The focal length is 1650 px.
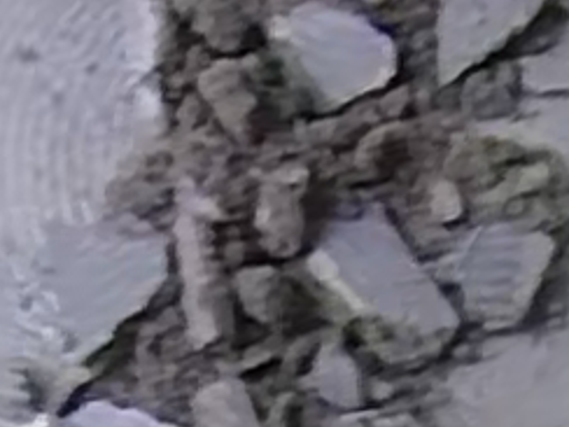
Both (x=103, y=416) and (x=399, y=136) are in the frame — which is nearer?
(x=103, y=416)

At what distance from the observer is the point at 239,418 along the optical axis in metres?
0.815

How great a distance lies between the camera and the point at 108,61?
3.167 ft

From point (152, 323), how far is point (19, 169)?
0.132 metres

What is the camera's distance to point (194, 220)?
0.884 meters

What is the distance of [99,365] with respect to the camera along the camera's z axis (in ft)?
2.790

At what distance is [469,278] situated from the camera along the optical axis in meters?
0.873

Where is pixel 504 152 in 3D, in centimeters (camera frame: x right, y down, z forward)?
(12.2, -3.3, 92.3)

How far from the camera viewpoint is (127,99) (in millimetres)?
946

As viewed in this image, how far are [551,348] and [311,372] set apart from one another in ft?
0.418

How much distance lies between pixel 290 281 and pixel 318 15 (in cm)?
18.5

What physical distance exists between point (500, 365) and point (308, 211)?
5.07 inches

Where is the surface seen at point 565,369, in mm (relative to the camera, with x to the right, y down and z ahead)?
(145, 81, 863)

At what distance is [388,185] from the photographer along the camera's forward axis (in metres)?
0.923

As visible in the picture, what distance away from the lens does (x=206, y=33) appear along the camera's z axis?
944mm

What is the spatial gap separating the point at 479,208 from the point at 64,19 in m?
0.277

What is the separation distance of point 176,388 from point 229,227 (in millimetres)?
97

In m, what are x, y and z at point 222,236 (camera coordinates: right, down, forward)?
(-0.033, 0.012, 0.876)

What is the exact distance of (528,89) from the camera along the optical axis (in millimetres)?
956
